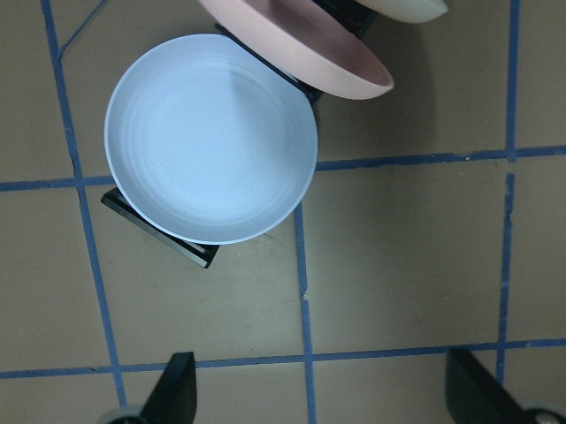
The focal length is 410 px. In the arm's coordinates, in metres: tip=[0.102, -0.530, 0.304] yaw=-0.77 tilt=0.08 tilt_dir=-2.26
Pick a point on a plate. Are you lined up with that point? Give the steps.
Plate: pixel (210, 140)
Going straight down, the gripper lands at: (296, 209)
Error right in the image ~ -0.089 m
Error up in the image ~ 0.080 m
Image right, in the arm's axes = (cos(yaw), sin(yaw)) = (cos(-0.77), sin(-0.77)) = (0.718, -0.696)
Image up, in the arm's axes = (-sin(yaw), cos(yaw)) = (0.696, 0.718)
Move = error right * image right + error up * image up = -0.089 * (0.718, -0.696) + 0.080 * (0.696, 0.718) = (-0.008, 0.119) m
Goal = tip + move = (0.102, -0.530) + (-0.008, 0.119) = (0.094, -0.411) m
Distance to move = sqrt((-0.008)**2 + 0.119**2) = 0.119 m
Lined up (within 0.02 m)? 0.119 >= 0.02, so no
